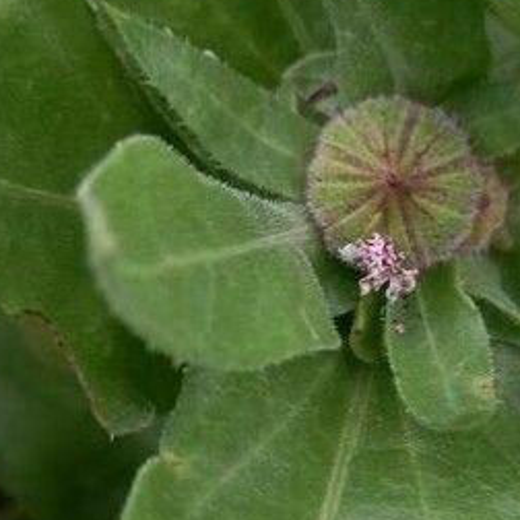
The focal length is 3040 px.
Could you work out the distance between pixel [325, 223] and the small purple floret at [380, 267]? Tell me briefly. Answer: Around 6 millimetres, point to point.
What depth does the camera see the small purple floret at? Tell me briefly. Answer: Approximately 256 millimetres.
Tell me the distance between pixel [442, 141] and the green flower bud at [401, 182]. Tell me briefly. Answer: Estimated: 6 millimetres.
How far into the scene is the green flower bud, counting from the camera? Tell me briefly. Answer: Depth: 257 millimetres.
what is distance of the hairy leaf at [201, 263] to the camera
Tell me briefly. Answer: 234 millimetres.
